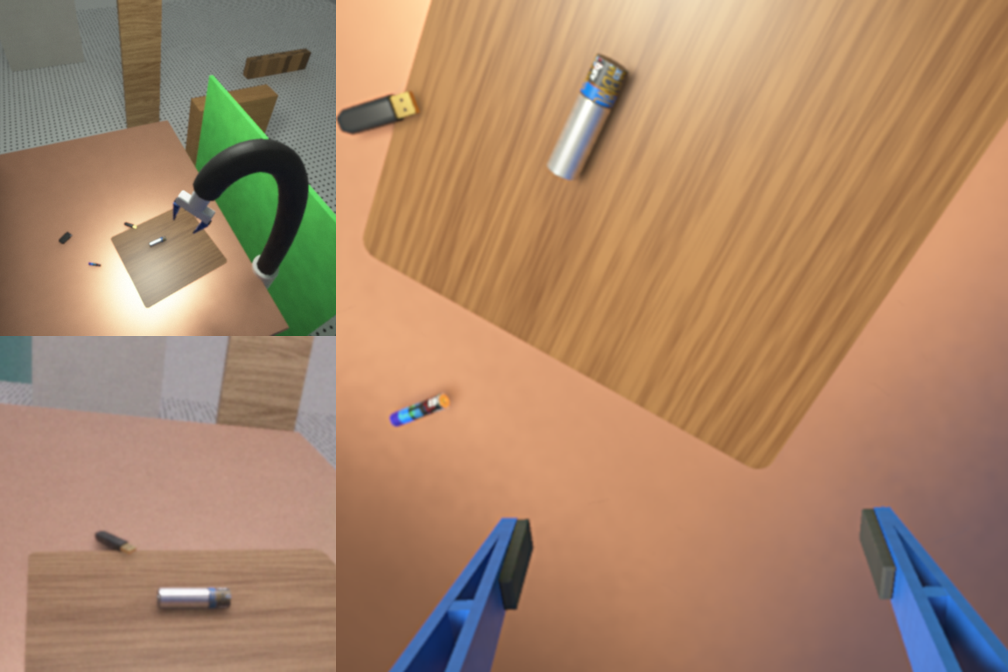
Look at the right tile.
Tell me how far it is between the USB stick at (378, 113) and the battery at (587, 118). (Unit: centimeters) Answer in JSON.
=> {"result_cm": 12.8}
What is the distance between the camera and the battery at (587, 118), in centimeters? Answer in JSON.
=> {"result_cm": 37.2}
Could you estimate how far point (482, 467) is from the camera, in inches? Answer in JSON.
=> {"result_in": 19.7}
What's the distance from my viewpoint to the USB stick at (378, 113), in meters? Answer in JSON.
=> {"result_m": 0.407}
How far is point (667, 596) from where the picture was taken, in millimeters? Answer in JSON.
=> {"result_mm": 506}
